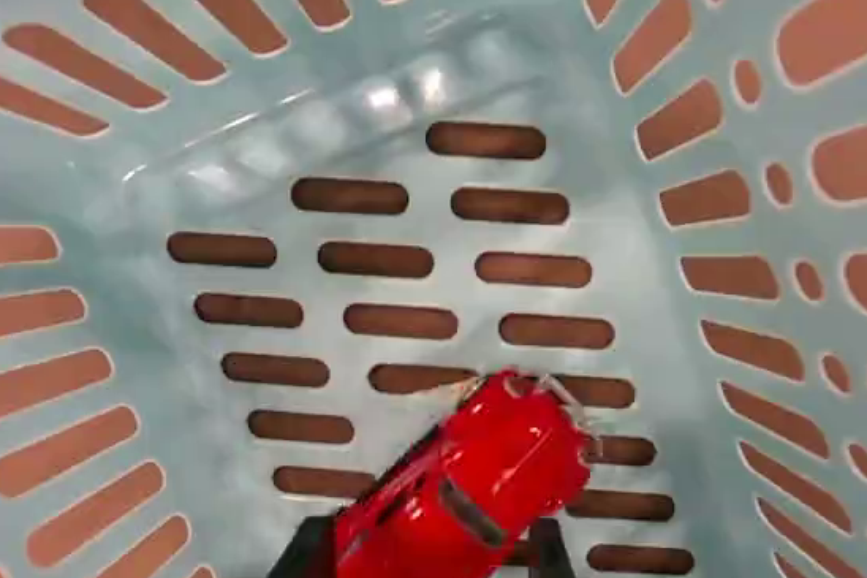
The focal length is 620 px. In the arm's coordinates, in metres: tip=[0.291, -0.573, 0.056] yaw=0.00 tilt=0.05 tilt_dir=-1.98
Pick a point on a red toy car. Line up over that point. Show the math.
Red toy car: at (464, 499)
Going straight down, the gripper lands at: (439, 518)
Offset right in the image ≈ 0.007 m
Offset up in the image ≈ 0.005 m
Image right, in the arm's axes = (cos(yaw), sin(yaw)) = (cos(0.00), sin(0.00)) = (1.000, 0.000)
Image up, in the arm's axes = (-sin(yaw), cos(yaw)) = (0.000, 1.000)
Move = offset right × image right + offset up × image up = 0.007 × (1.000, 0.000) + 0.005 × (0.000, 1.000) = (0.007, 0.005) m
Target = tip + move = (0.291, -0.573) + (0.007, 0.005) = (0.298, -0.568) m
Length of the move = √(0.007² + 0.005²) = 0.009 m
Lined up before the move (within 0.02 m)? 0.009 < 0.02, so yes
